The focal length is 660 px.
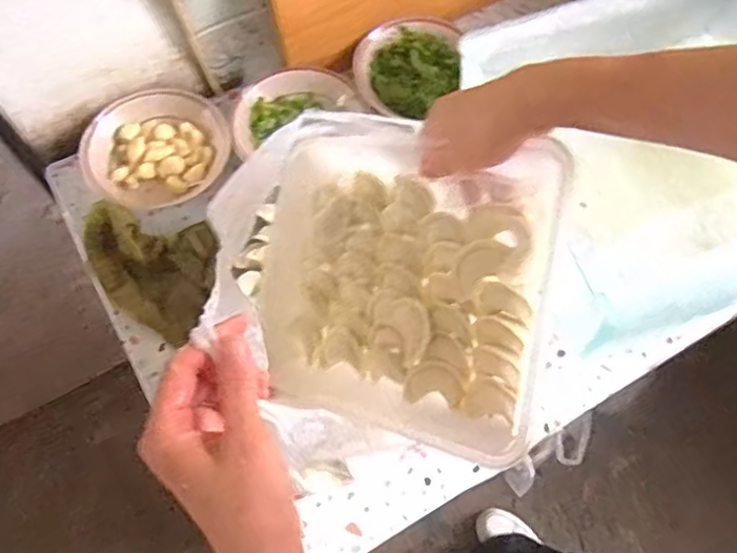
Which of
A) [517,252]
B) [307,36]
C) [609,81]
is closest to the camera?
[609,81]

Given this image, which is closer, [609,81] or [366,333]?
[609,81]

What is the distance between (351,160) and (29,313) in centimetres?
132.8

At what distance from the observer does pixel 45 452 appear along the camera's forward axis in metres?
1.44

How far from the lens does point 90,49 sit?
0.76 metres

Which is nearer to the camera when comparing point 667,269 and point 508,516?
point 667,269

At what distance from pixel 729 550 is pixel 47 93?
1.53m

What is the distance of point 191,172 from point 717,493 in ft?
4.32

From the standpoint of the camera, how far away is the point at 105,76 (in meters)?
0.80

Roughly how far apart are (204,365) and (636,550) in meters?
1.30

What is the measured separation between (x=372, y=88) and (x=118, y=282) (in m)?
0.39

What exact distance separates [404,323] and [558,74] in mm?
227

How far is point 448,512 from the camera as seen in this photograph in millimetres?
1406

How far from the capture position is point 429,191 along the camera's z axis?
1.819 feet

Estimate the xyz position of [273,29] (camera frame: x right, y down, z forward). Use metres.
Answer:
(-0.116, -0.305, 0.826)

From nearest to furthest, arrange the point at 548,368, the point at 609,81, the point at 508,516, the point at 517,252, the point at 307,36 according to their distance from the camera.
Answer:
the point at 609,81, the point at 517,252, the point at 548,368, the point at 307,36, the point at 508,516

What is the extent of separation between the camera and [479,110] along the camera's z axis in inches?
17.17

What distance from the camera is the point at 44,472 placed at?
1.42m

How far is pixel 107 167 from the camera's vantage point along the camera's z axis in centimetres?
80.2

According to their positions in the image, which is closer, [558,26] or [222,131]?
[558,26]

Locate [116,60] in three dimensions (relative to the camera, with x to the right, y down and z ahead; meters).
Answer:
(-0.290, -0.249, 0.783)

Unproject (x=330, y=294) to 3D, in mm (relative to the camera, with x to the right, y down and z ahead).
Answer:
(-34, 17, 614)

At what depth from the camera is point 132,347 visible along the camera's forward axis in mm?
753
